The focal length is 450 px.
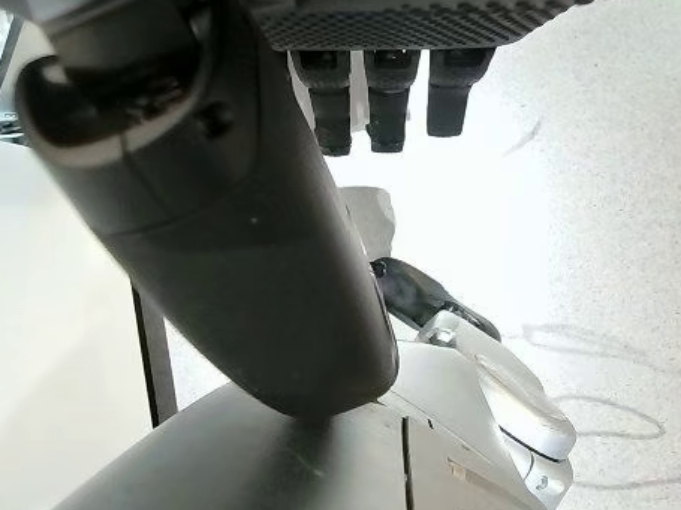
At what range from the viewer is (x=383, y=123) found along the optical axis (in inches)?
6.36

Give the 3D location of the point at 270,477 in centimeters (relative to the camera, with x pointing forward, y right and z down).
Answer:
(9.4, -1.4, 4.4)

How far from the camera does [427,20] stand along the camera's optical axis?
6.7cm

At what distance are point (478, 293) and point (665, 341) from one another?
257 millimetres

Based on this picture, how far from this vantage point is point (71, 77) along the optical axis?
0.050m

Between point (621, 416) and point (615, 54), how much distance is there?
51.3 centimetres

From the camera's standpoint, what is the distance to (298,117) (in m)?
0.060

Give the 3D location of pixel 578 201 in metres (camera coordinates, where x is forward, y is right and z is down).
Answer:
(0.638, 0.341, -0.078)

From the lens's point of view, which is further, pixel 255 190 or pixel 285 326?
pixel 285 326

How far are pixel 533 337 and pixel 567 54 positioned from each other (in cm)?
41.4

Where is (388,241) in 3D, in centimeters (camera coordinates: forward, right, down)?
(66.9, 7.1, -2.1)

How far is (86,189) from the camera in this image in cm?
5.1

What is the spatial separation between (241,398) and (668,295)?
69.1cm

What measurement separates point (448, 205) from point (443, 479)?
554 millimetres

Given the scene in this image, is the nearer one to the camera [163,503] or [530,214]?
[163,503]

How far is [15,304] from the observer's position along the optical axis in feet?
1.484

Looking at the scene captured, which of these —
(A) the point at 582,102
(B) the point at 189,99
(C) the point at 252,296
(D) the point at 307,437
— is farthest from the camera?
(A) the point at 582,102

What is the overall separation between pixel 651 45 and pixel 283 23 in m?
0.753

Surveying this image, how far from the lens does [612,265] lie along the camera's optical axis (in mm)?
630

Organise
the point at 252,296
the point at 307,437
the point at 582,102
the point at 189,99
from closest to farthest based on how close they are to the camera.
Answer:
the point at 189,99
the point at 252,296
the point at 307,437
the point at 582,102

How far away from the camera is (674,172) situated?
2.009 feet

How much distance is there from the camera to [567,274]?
64.3 cm
